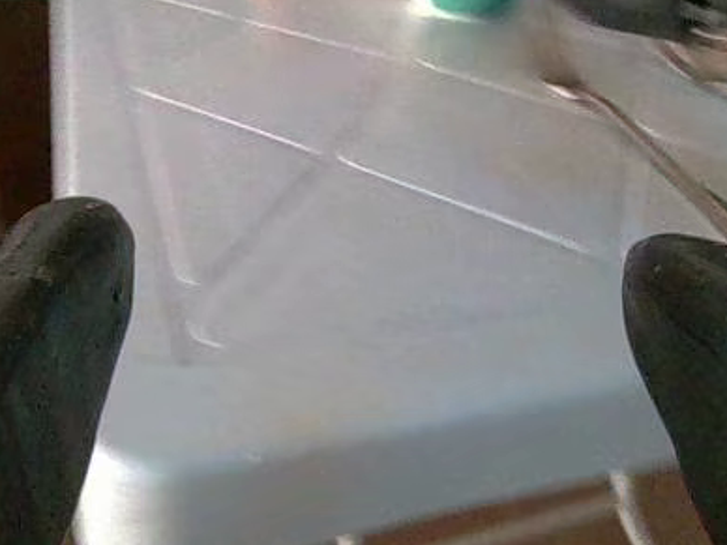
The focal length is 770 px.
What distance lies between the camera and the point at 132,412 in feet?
0.55

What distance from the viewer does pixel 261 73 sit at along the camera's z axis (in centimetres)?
33.2

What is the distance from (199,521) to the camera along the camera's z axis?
6.71 inches

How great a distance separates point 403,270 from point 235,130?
0.10 meters

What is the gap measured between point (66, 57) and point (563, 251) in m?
0.24

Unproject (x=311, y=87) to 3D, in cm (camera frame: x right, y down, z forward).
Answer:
(-2.2, -8.1, 32.4)

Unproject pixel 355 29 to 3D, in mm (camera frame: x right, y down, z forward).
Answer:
(-4, -128, 390)

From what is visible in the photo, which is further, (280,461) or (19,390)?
(280,461)

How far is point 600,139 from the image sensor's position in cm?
30.1

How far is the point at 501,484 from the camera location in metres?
0.20

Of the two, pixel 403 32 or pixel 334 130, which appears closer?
pixel 334 130

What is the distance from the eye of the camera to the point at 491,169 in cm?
27.4

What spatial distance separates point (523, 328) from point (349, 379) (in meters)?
0.05

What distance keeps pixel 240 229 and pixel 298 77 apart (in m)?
0.12

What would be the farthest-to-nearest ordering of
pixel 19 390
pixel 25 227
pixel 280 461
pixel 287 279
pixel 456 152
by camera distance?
1. pixel 456 152
2. pixel 287 279
3. pixel 280 461
4. pixel 25 227
5. pixel 19 390

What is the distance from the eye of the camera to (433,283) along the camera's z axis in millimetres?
216

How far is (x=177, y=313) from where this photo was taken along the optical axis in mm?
195

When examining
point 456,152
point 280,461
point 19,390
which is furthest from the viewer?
point 456,152

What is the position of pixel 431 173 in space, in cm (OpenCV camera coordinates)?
(2.4, -3.5, 26.8)

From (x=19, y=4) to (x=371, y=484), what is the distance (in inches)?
16.55

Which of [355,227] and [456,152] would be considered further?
[456,152]

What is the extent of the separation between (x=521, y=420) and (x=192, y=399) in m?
0.08

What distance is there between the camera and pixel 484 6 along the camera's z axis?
1.347 ft
